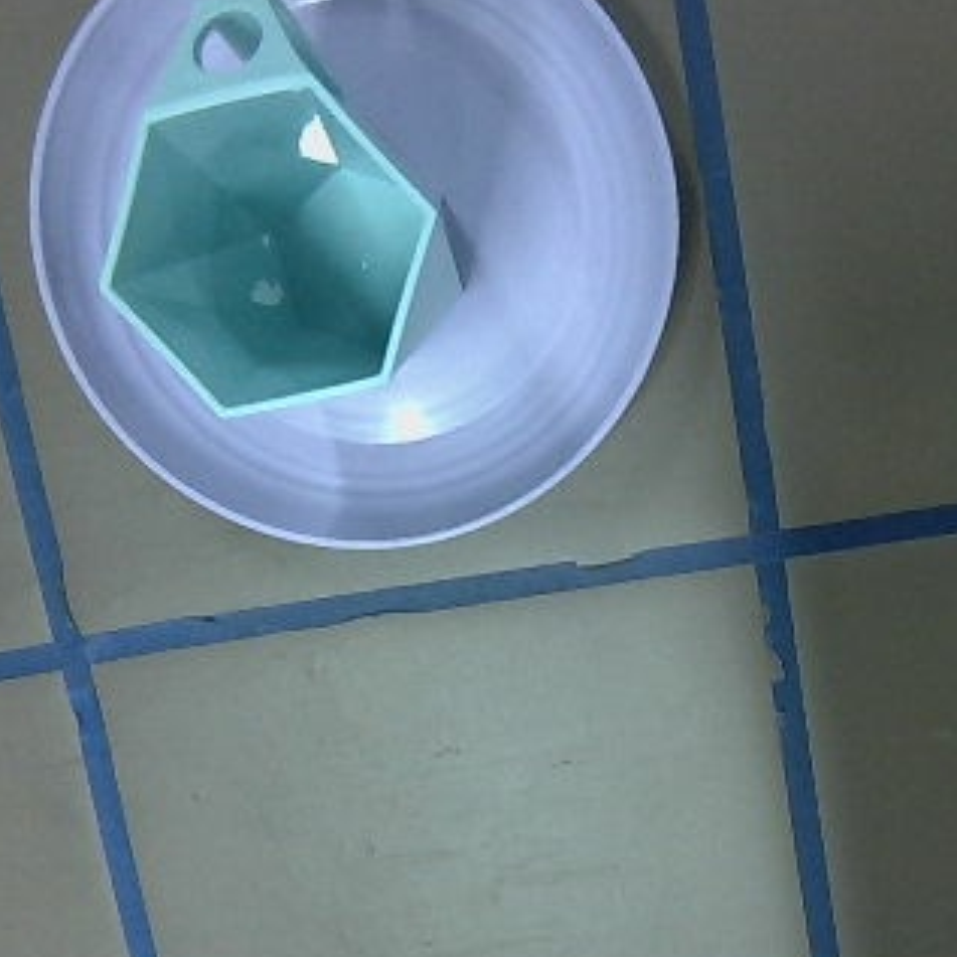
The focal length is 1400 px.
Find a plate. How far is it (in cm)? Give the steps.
Position in the image: (463, 46)
Endpoints: (31, 214), (677, 214)
Size in pixels = 677 - 31 = 646 px
Physical size: about 20.1 cm
Depth = focal length * physical size / size in pixels = 1400 * 20.1 / 646 = 43.6 cm
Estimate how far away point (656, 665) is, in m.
0.478
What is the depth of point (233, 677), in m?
0.485
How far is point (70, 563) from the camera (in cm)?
47.9
